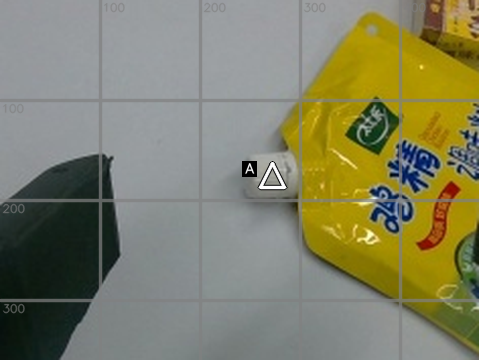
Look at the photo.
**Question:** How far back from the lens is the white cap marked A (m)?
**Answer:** 0.191 meters

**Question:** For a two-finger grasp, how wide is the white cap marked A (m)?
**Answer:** 0.023 meters

